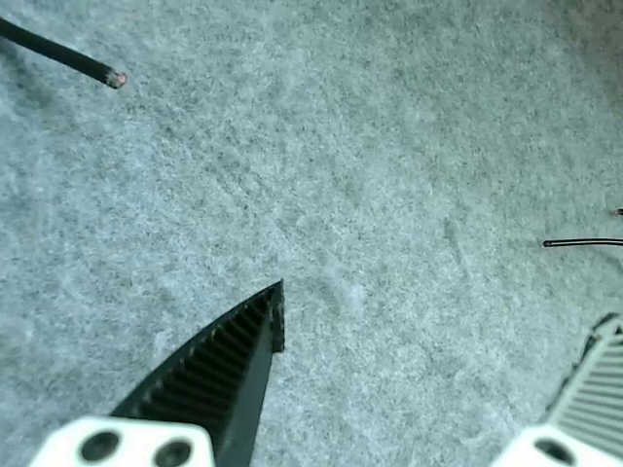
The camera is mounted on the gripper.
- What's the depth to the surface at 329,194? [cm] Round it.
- around 18 cm
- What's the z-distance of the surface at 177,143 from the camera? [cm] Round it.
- around 16 cm
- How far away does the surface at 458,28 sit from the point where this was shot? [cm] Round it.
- around 22 cm
